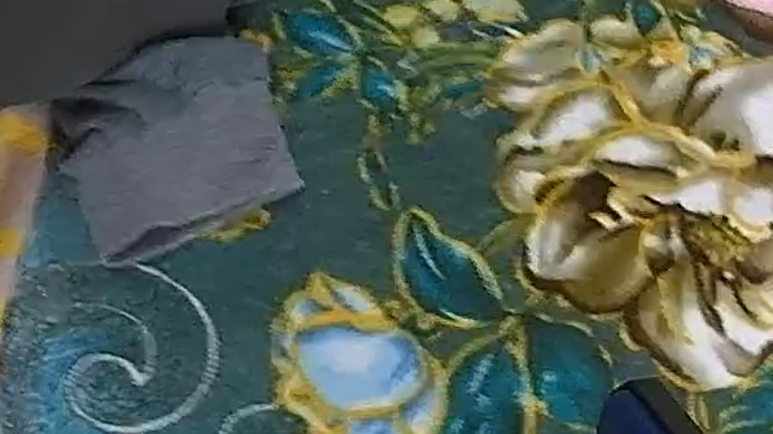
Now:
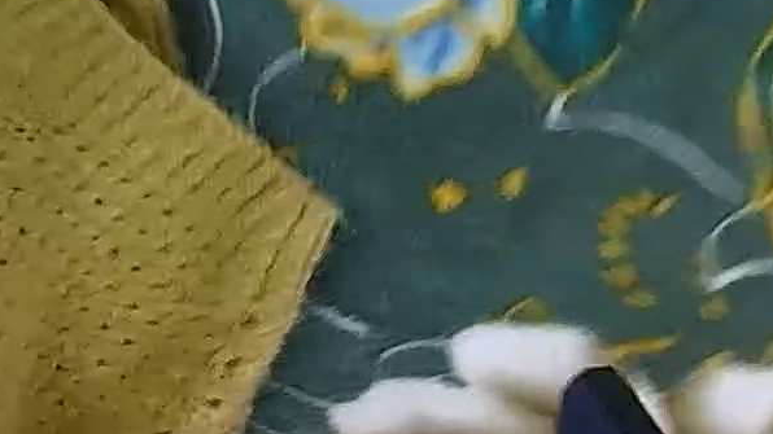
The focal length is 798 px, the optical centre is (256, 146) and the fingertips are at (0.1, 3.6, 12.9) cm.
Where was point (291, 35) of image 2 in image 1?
[268, 392]
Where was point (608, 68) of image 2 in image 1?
out of view
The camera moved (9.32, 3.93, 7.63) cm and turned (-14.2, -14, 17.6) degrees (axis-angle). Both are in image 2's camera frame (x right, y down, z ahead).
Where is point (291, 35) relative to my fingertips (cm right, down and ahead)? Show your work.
Match in image 1: (268, 392)
Lens distortion: small
With the camera's turn undone = (268, 392) rotated by (14.2, 14, -17.6) degrees = (506, 150)
Disparity in x = 506 − 291 = 215 px
Pixels from centre = 506 − 256 = 250 px
Depth = (focal length × move right − pixels from centre × move ahead) / disparity = (798 × 9.32 − 250 × 7.63) / 215 = (7437.36 − 1907.5) / 215 = 5529.86 / 215 = 25.7 cm
Right of the camera = (x − centre x) × depth / focal length = (291 − 256) × 25.7 / 798 = 1.1 cm
Down from the camera = (y − centre y) × depth / focal length = (35 − 146) × 25.7 / 798 = -3.6 cm
Offset = (right, down, depth) − fingertips = (1.1, -3.6, 25.7) − (0.1, 3.6, 12.9) = (1.0, -7.2, 12.8) cm
Between the fingers? no
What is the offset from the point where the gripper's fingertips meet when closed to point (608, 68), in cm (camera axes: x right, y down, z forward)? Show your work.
Match in image 1: out of view, so can't triangulate
Estimated depth ≈ 19.7 cm
Right of the camera ≈ 9.4 cm
Down from the camera ≈ -2.1 cm
Offset = (right, down, depth) − fingertips = (9.4, -2.1, 19.7) − (0.1, 3.6, 12.9) = (9.3, -5.7, 6.8) cm
Between the fingers? no
